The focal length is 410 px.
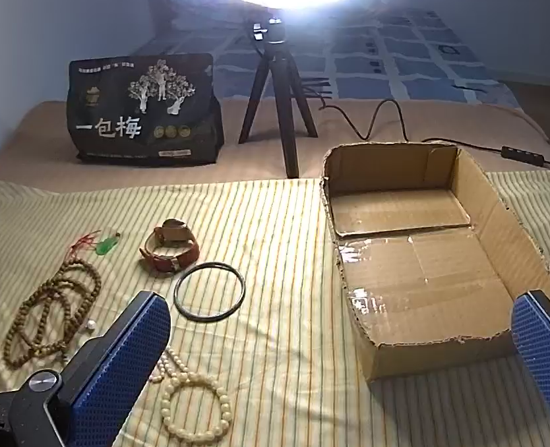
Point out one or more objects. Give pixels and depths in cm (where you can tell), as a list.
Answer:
- open cardboard box (416, 260): 38.9 cm
- cream bracelet (196, 405)

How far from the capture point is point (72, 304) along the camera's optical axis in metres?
0.374

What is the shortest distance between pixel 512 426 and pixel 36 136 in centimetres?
80.7

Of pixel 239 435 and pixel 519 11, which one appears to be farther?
pixel 519 11

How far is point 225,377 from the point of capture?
315 mm

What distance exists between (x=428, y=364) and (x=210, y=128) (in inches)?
15.75

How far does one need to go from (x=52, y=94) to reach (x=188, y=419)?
78.1 centimetres

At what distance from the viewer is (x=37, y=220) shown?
0.475 metres

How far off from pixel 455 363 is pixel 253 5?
0.433 m

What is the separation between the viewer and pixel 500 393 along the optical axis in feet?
0.887

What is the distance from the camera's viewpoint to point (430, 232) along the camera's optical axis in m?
0.415

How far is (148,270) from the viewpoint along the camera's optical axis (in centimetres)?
40.9

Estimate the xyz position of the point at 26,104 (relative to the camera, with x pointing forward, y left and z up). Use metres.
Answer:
(0.698, 0.524, 0.221)

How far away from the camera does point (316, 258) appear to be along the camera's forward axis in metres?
0.406

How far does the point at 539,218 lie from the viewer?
0.413 m

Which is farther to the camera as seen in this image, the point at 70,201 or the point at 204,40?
the point at 204,40

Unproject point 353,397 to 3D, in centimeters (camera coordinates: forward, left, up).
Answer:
(29.1, -5.6, -13.6)

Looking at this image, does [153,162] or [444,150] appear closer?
[444,150]
